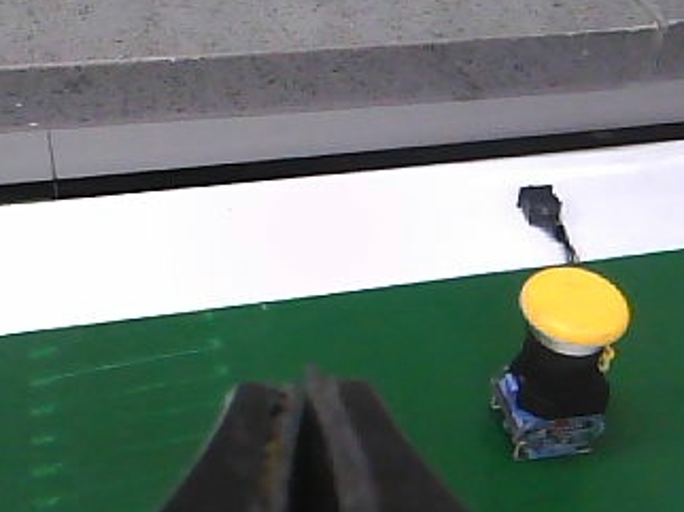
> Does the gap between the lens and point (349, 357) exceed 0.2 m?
Yes.
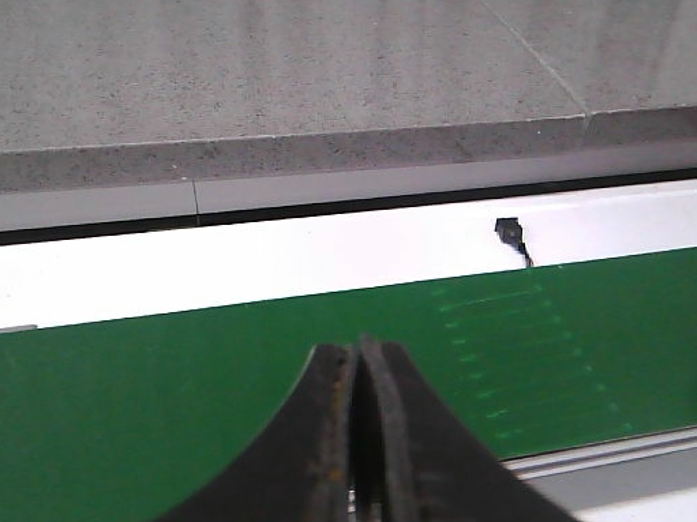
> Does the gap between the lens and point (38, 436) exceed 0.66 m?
No.
